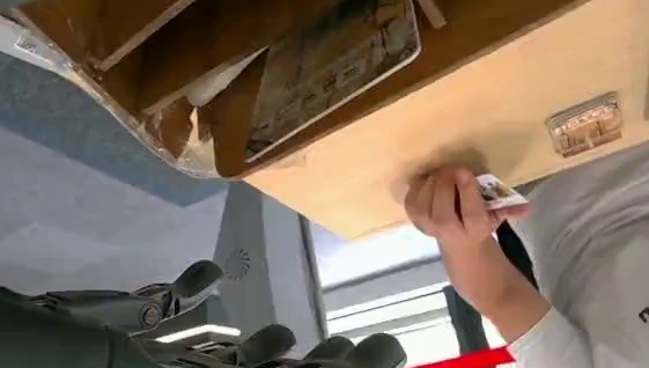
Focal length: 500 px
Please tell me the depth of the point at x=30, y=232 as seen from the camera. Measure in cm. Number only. 208.2
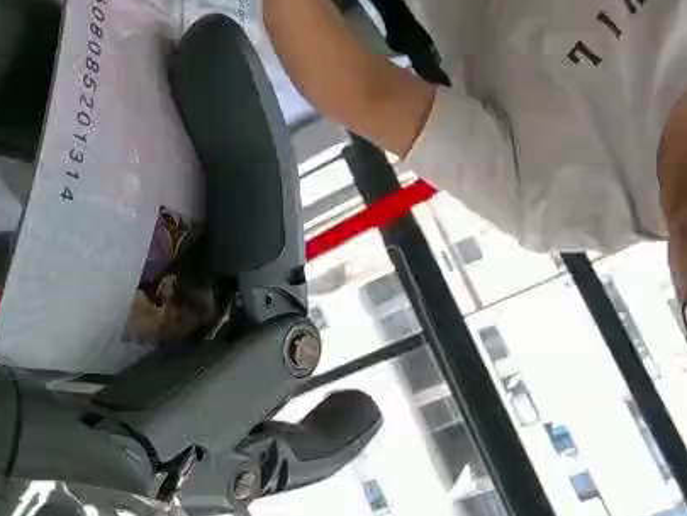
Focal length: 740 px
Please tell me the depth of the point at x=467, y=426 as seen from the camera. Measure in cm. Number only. 350.9
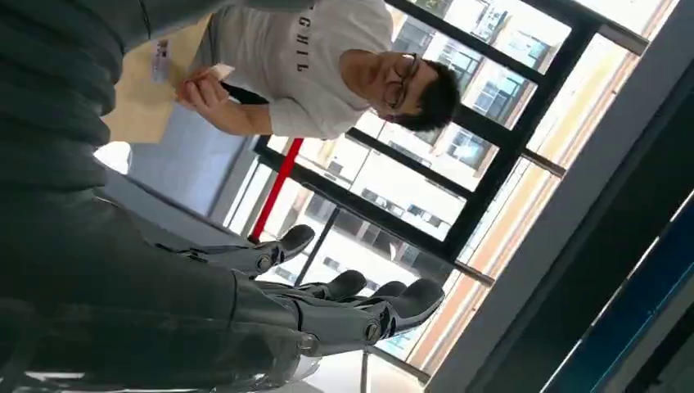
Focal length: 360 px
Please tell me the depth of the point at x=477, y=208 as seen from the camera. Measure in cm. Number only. 361.5
